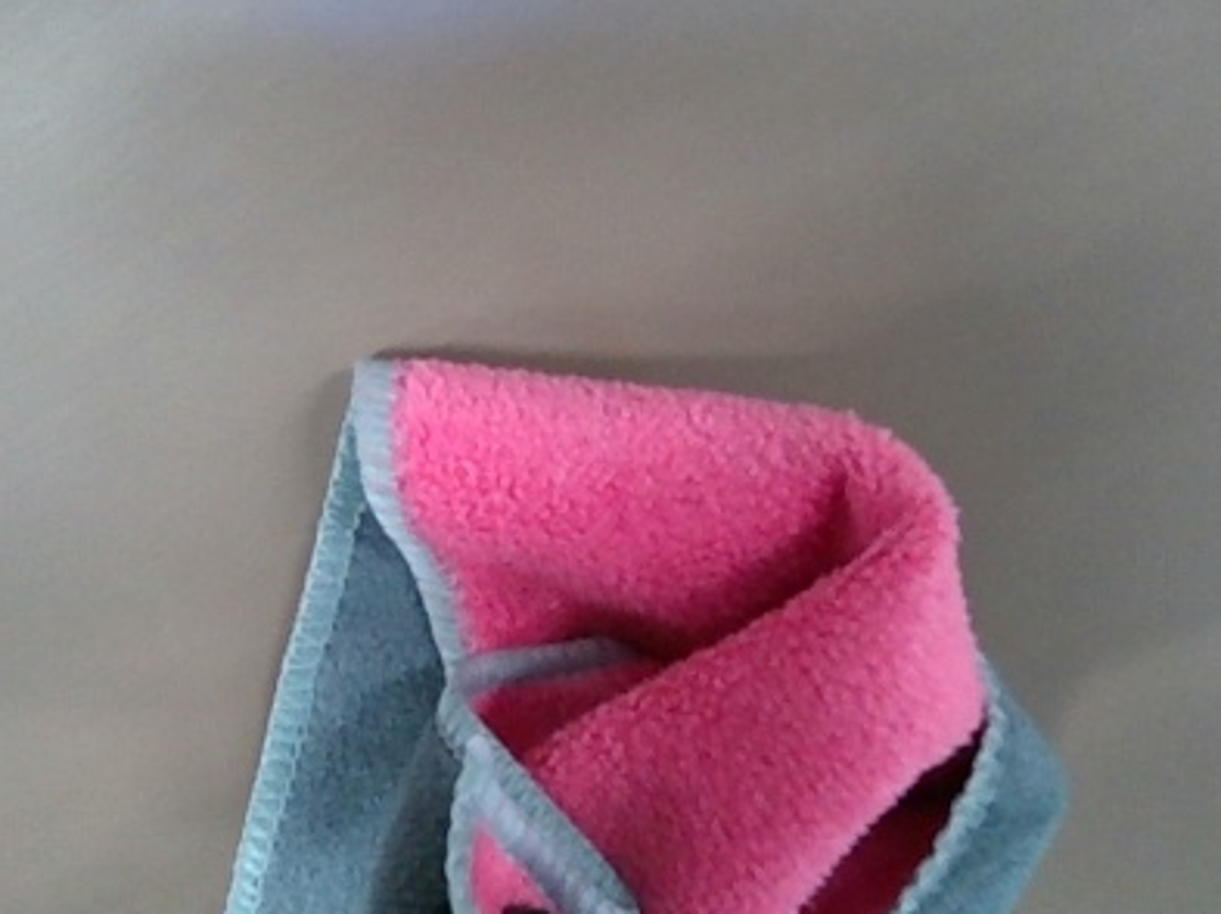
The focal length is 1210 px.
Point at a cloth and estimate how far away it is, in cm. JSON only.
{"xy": [638, 722], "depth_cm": 15.5}
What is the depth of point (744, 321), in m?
0.187
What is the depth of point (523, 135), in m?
0.172
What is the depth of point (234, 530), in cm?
18.7
